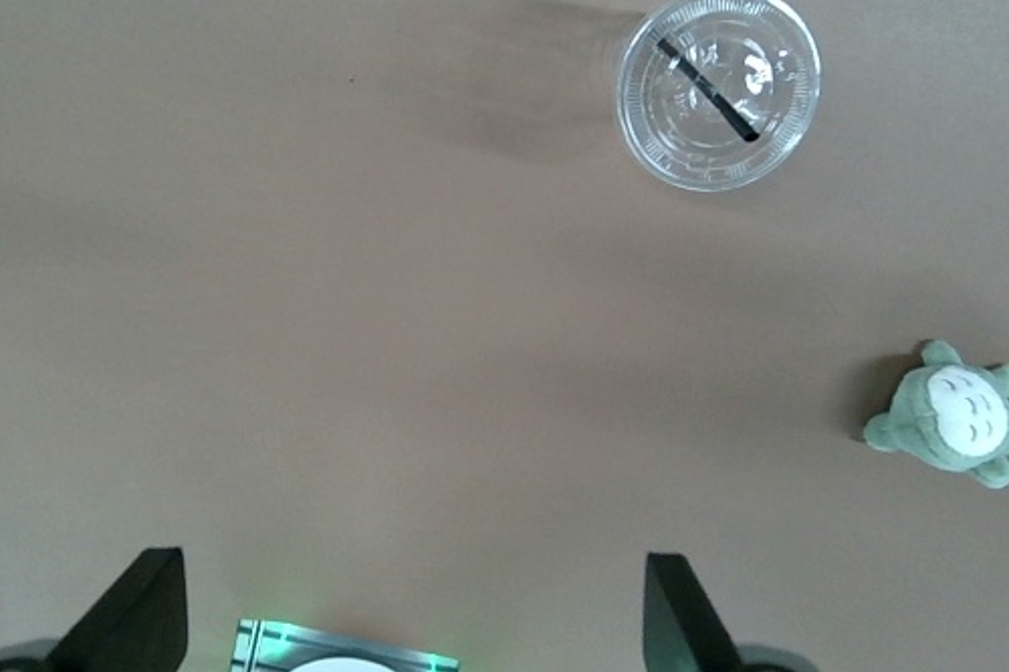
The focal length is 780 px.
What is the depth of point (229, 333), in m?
0.57
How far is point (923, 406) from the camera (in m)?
0.54
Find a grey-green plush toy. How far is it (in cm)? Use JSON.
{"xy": [957, 416], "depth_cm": 53.1}
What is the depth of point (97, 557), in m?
0.65
